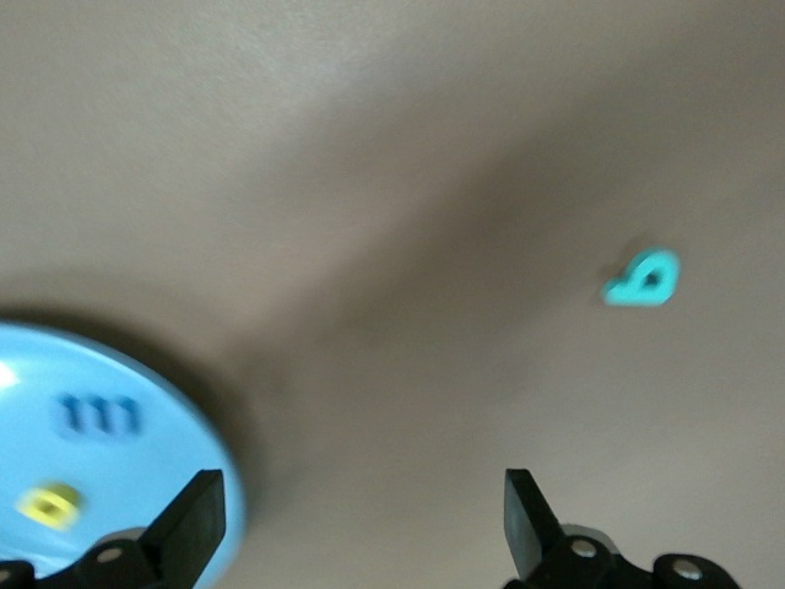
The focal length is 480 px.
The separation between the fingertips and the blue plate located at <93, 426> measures 6.6 inches.
